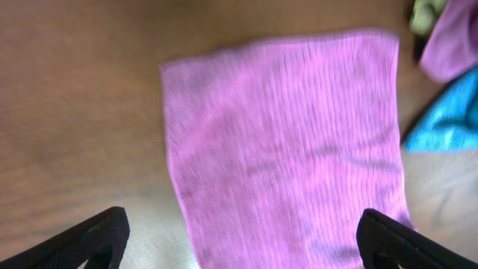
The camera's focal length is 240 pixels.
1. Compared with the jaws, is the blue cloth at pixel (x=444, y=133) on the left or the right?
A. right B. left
A.
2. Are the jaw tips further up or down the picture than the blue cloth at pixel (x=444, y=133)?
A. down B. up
A.
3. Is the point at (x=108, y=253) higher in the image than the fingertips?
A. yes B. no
B.
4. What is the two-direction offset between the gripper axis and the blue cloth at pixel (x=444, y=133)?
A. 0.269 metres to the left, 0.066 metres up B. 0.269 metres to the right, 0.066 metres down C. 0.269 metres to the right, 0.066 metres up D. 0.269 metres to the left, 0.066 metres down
B.
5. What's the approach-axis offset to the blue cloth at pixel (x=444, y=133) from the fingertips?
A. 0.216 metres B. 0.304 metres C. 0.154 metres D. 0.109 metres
A.
